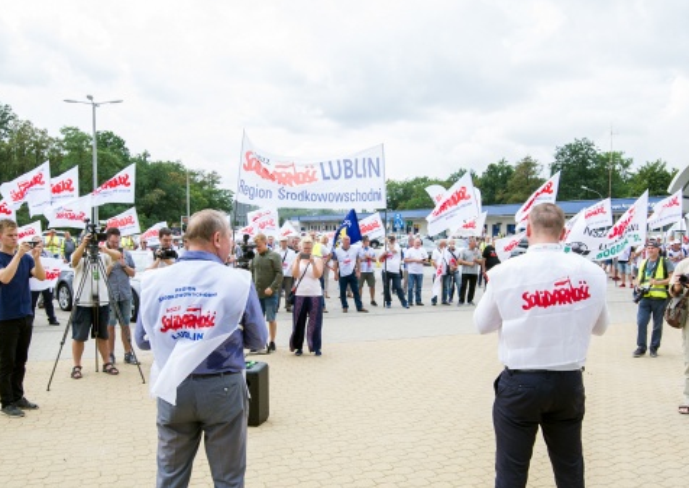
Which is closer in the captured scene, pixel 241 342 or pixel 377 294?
pixel 241 342

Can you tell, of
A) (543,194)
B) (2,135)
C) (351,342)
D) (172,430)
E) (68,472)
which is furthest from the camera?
(2,135)

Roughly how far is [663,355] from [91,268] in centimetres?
870

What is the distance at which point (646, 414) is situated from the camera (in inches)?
253

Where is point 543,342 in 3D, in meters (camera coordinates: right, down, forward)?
(1.02, 0.51, 3.11)

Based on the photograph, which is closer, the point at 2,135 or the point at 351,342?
the point at 351,342

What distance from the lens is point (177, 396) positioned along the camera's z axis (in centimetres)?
304

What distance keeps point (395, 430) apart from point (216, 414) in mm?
3181

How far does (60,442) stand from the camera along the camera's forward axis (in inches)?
218

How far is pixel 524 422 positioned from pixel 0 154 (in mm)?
74812

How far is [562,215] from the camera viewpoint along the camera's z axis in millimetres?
3191

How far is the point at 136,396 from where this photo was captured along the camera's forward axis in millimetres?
7163

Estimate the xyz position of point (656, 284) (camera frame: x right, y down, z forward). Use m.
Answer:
(4.82, 0.64, 9.44)

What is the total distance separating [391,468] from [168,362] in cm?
253

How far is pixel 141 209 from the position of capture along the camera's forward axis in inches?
3115

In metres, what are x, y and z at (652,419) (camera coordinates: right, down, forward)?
(3.18, 1.82, 6.25)

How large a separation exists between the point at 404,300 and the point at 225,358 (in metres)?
14.4

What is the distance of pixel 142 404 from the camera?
6.79 meters

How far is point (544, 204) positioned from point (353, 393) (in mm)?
4705

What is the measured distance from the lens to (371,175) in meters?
13.3

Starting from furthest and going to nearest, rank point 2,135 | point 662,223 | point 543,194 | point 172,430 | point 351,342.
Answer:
point 2,135, point 662,223, point 543,194, point 351,342, point 172,430

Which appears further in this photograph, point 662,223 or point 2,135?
point 2,135

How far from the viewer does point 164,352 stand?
3166 mm
